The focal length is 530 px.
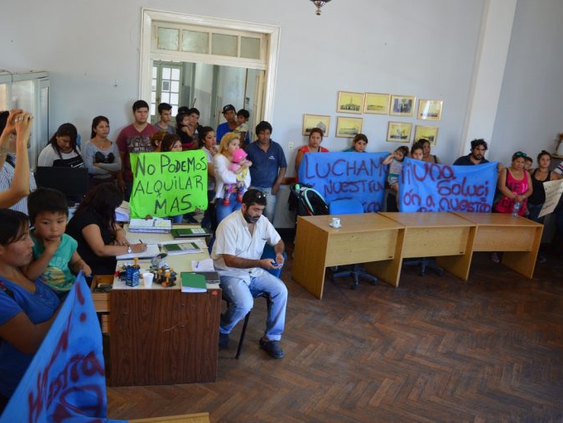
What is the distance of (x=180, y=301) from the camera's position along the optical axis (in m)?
3.60

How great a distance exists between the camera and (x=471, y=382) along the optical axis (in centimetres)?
419

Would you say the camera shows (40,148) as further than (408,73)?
No

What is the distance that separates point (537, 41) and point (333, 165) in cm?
392

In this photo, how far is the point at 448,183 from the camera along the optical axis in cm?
697

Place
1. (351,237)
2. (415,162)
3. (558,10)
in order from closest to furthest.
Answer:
(351,237) → (415,162) → (558,10)

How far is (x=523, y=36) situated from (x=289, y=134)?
13.1ft

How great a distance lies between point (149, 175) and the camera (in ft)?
15.9

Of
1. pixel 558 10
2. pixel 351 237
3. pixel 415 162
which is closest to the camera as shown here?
pixel 351 237

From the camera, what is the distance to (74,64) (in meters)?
6.27

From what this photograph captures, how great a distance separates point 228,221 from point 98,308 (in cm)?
116

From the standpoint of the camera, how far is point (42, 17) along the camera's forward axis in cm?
605

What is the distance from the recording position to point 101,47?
249 inches

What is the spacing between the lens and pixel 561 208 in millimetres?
7491

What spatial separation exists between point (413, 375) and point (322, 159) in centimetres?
349

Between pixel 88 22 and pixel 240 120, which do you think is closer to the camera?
pixel 88 22

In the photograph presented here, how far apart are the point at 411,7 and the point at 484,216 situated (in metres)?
3.07

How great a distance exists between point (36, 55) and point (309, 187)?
351 cm

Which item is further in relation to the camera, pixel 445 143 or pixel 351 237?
pixel 445 143

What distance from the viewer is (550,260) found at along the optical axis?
766cm

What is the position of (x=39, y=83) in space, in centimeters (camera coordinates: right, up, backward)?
(-251, 133, -556)

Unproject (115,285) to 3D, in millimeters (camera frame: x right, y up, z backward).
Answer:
(-1088, -486, -3509)

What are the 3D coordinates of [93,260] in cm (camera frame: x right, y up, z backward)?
(-136, -36, -386)
